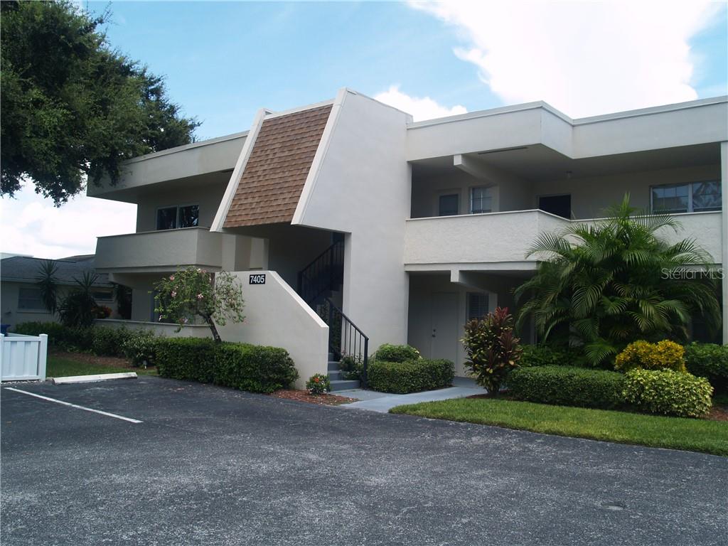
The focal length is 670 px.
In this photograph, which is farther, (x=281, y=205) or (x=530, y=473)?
(x=281, y=205)

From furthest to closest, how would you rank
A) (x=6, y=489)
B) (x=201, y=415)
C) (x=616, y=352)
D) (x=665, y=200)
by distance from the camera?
(x=665, y=200) > (x=616, y=352) > (x=201, y=415) > (x=6, y=489)

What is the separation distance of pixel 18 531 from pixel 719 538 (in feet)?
19.3

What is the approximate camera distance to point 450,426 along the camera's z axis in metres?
10.7

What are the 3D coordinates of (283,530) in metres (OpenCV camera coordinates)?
(-0.68, 2.18, 5.64)

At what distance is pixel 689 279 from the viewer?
45.9 feet

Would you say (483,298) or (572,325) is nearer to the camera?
(572,325)

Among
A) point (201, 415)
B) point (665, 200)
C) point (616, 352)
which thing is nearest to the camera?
point (201, 415)

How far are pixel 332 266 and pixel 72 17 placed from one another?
35.2 feet

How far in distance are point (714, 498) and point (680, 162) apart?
11145 mm

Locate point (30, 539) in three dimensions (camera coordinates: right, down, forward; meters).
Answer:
(-2.66, 2.13, 5.32)

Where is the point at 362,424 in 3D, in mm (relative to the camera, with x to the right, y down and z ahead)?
(-17, 2437, 10758)

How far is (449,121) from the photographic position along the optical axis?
1666 cm

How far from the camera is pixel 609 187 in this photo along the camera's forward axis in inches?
696

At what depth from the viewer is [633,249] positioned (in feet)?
44.3

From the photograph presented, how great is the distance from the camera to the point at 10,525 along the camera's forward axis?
18.6 feet

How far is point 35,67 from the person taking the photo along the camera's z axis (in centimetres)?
1948

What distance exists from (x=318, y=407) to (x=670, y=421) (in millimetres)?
5967

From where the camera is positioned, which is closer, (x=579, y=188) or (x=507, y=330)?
(x=507, y=330)

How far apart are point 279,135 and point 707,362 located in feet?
36.1

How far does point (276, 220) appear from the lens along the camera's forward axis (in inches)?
604

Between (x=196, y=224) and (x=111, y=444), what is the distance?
14.0m

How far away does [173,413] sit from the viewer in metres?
11.3
